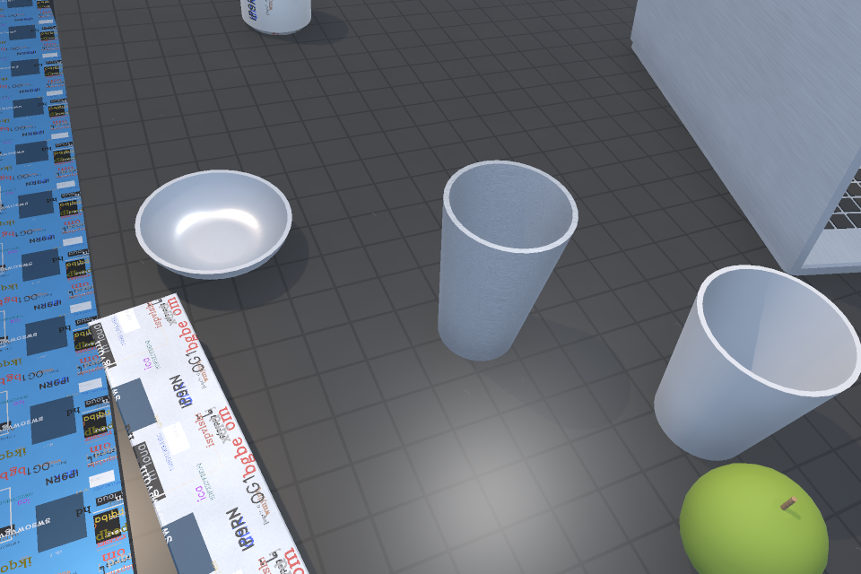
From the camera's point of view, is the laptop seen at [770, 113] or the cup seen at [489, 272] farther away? The laptop.
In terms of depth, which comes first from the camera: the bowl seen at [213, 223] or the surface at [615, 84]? The bowl seen at [213, 223].
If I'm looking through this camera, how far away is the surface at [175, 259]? 433mm.
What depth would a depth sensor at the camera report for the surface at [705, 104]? 576mm.
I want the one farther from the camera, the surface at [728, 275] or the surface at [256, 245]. The surface at [256, 245].
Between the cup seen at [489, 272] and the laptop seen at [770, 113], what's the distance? 292mm.
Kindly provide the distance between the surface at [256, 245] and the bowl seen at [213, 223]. 37mm.
